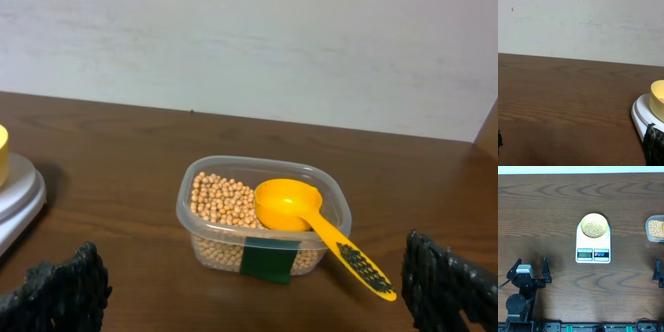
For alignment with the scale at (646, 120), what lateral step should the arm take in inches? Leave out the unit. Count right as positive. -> 5.7
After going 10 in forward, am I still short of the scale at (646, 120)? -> No
